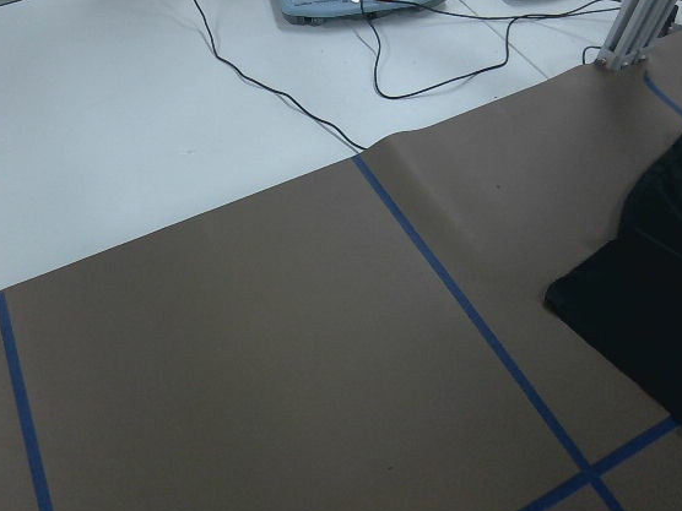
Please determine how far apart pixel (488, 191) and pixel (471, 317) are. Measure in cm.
Roughly 16.2 centimeters
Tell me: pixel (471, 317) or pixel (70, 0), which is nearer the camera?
Pixel (471, 317)
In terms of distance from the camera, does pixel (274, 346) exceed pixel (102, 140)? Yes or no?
No
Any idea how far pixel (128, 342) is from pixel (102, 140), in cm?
Roughly 40.5 centimeters
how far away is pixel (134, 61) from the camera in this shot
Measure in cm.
Roughly 91.1 centimeters
